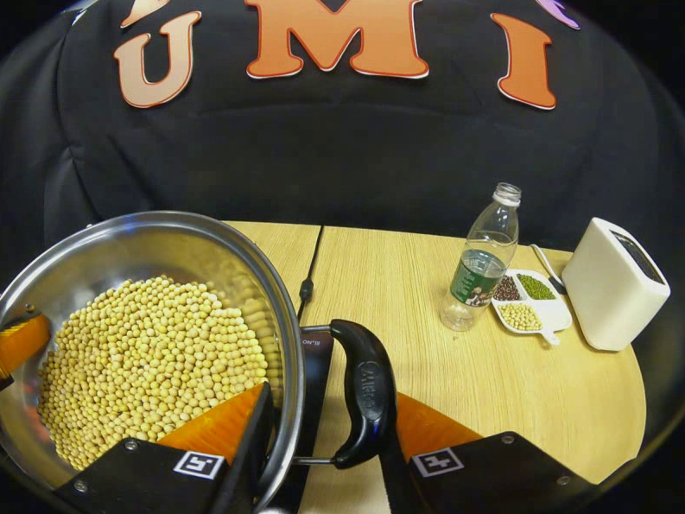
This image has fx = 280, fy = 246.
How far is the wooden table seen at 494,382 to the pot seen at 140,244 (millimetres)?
412 mm.
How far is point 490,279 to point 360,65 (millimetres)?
473 mm.
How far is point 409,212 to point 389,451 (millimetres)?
603 mm.
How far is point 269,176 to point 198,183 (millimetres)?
194 mm.
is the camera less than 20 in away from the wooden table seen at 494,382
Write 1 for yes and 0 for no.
1
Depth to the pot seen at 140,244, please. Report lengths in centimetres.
17.5 cm.
